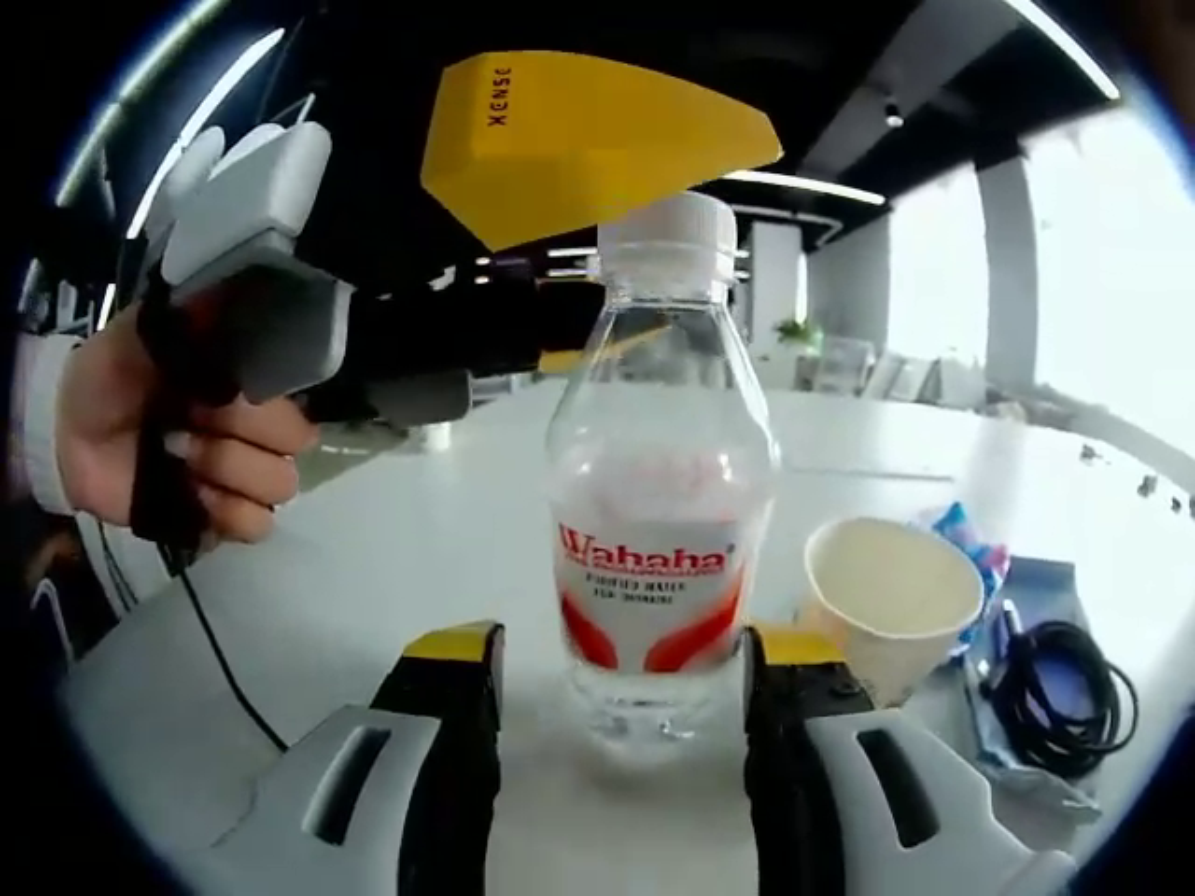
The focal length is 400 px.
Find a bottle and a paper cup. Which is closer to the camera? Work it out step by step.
Bottle: pixel (661, 447), depth ≈ 7.2 cm
Paper cup: pixel (899, 592), depth ≈ 11.8 cm
Compare the depths: 7.2 < 11.8
Closer to the camera: bottle
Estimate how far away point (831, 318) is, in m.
4.49
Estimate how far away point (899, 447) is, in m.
0.50
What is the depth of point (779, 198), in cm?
391.0
